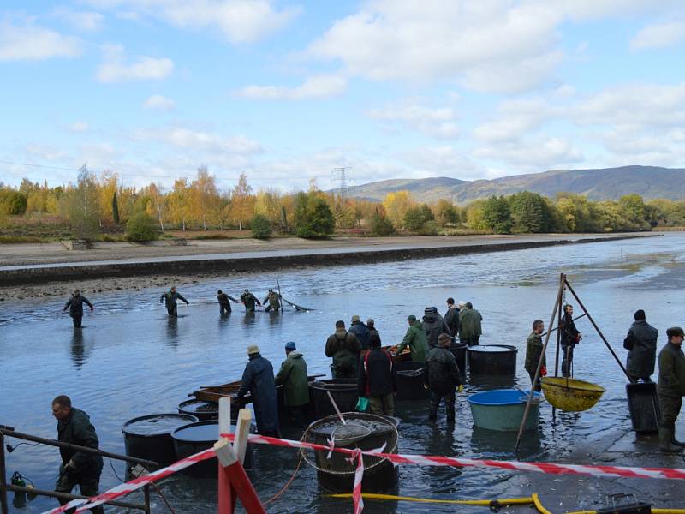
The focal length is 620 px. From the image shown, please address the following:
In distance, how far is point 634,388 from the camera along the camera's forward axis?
9445mm

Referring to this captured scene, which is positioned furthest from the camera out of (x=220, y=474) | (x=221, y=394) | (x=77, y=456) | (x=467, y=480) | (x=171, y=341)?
(x=171, y=341)

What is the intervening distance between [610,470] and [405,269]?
5162 cm

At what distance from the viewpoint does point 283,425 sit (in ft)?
34.5

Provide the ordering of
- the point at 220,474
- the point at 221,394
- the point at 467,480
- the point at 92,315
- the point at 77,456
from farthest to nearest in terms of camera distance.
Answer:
1. the point at 92,315
2. the point at 221,394
3. the point at 467,480
4. the point at 77,456
5. the point at 220,474

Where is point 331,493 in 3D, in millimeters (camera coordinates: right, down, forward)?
(-133, 2940, 7699)

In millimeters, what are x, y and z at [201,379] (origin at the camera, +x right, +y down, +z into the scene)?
(-3315, 2871, 14539)

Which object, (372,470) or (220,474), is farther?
(372,470)

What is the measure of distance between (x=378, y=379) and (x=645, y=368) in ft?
16.3

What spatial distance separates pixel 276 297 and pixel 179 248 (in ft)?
176

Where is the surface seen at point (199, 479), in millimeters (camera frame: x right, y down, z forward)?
(-1922, 2978, 8281)

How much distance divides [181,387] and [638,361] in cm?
934

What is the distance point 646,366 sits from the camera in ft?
35.7

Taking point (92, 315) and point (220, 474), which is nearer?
point (220, 474)

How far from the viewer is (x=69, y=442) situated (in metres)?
6.77

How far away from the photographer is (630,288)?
34.8 m

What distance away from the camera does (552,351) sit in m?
16.2

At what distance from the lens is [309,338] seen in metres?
20.4

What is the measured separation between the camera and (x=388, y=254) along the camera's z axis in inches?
2844

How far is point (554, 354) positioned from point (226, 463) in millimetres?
13739

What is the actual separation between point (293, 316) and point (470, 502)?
19.8 meters

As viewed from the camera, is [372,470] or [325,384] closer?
[372,470]

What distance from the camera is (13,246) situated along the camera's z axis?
222 ft
